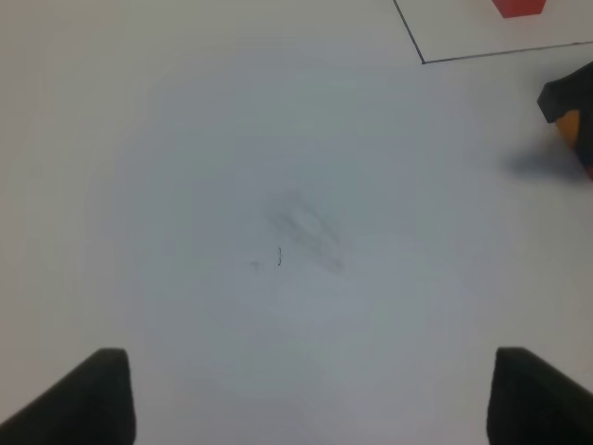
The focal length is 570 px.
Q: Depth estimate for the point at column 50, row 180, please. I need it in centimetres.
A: Around 44.5 centimetres.
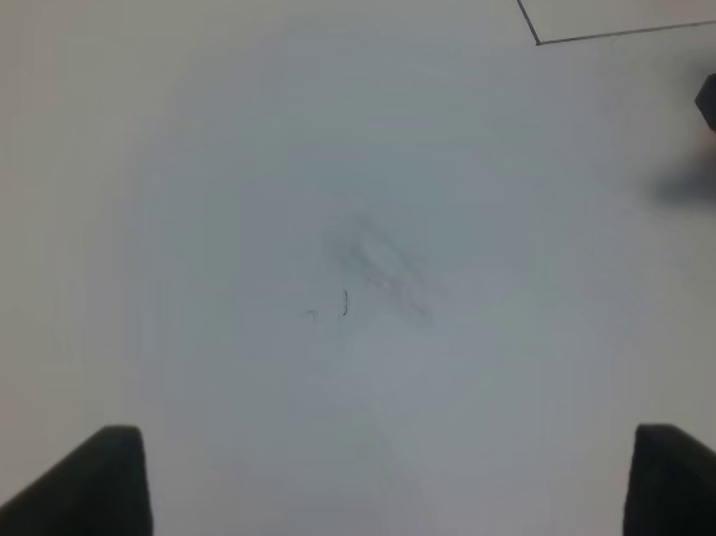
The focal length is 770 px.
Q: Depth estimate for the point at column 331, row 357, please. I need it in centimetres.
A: Around 39.1 centimetres.
